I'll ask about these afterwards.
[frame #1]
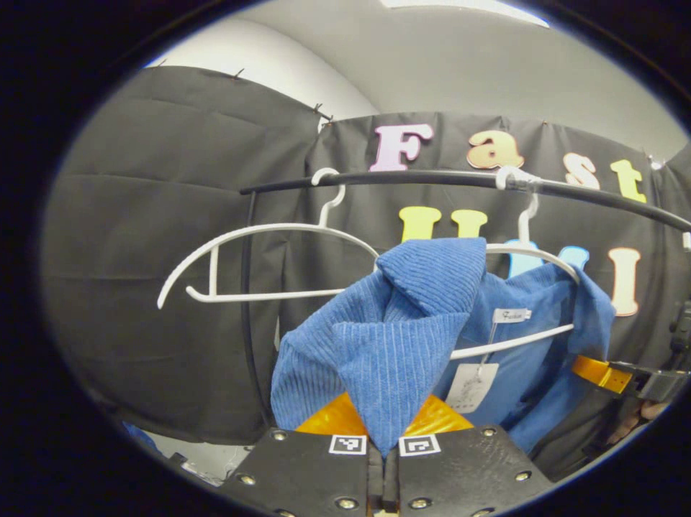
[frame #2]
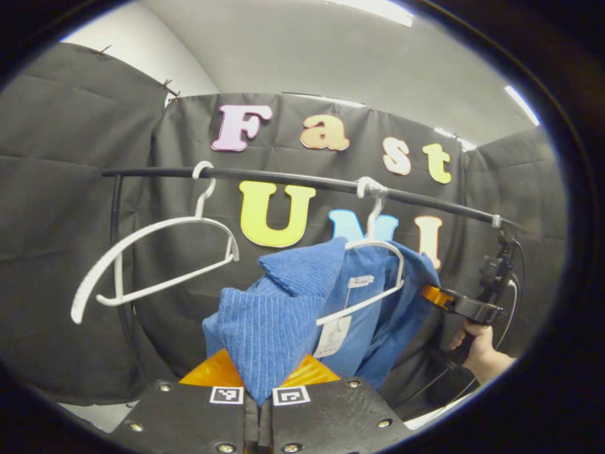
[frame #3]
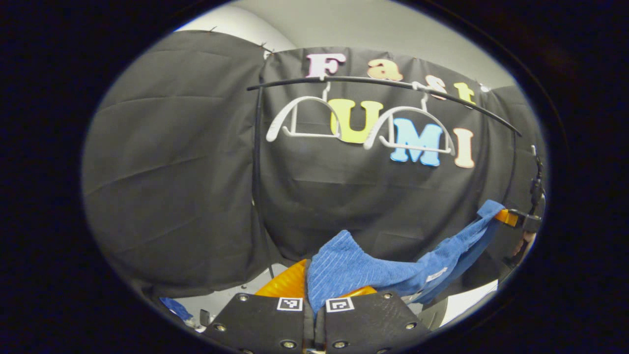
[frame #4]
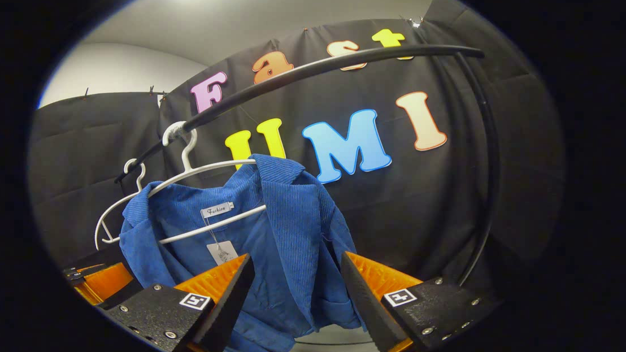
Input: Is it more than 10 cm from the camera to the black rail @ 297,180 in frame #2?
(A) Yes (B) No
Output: (A)
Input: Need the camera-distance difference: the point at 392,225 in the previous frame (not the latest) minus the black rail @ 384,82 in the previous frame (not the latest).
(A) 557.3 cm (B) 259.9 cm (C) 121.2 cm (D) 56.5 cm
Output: (D)
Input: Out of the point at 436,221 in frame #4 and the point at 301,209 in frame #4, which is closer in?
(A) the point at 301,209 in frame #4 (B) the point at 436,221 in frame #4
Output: (A)
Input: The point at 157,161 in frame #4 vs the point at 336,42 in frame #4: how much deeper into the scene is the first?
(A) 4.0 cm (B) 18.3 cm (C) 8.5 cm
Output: (B)
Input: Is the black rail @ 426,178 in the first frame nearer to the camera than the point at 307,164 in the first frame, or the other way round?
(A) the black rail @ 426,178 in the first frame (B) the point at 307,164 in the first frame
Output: (A)
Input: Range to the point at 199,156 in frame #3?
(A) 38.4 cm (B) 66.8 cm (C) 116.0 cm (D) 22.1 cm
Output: (B)
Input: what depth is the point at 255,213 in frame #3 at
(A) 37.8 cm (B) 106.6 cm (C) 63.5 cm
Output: (B)
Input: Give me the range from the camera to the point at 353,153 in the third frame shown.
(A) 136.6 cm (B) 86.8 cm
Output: (B)
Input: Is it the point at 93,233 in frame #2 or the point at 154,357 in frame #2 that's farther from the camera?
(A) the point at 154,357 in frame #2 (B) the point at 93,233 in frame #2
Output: (A)
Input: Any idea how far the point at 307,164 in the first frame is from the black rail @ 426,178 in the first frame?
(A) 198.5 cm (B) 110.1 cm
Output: (B)
